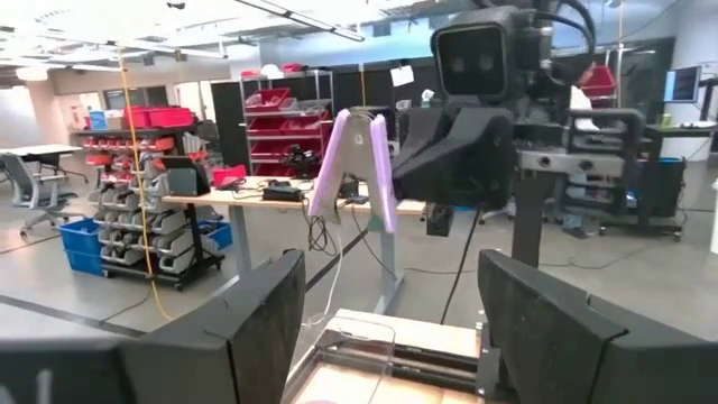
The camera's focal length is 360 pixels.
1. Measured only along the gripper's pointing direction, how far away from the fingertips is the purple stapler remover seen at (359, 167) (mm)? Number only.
55
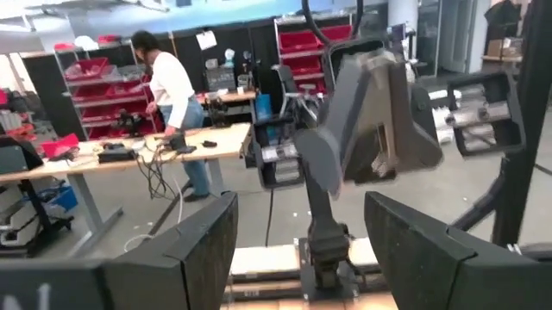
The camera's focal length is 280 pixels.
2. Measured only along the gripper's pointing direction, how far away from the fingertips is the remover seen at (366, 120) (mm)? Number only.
10
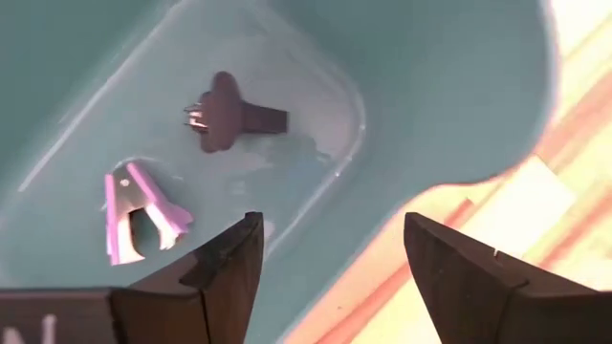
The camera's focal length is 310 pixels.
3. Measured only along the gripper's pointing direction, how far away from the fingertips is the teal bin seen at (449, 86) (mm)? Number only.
20
